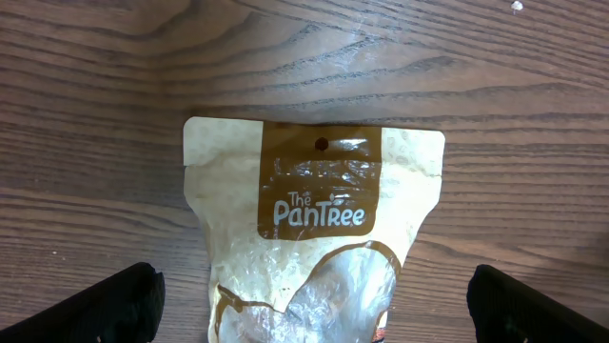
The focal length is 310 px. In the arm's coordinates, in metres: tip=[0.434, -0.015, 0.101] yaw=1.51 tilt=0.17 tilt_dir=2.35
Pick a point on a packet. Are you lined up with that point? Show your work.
Packet: pixel (311, 196)
Going straight down, the gripper lands at: (287, 187)
Offset right in the image ~ 0.013 m
Offset up in the image ~ -0.006 m
Image right, in the arm's axes = (cos(yaw), sin(yaw)) = (cos(1.51), sin(1.51)) = (0.061, 0.998)
Image up, in the arm's axes = (-sin(yaw), cos(yaw)) = (-0.998, 0.061)
Move = offset right * image right + offset up * image up = 0.013 * (0.061, 0.998) + (-0.006) * (-0.998, 0.061) = (0.007, 0.013) m
New position = tip + move = (0.434, -0.015) + (0.007, 0.013) = (0.441, -0.002) m
Distance to move = sqrt(0.007**2 + 0.013**2) = 0.015 m
Lined up (within 0.02 m)? 0.015 < 0.02, so yes
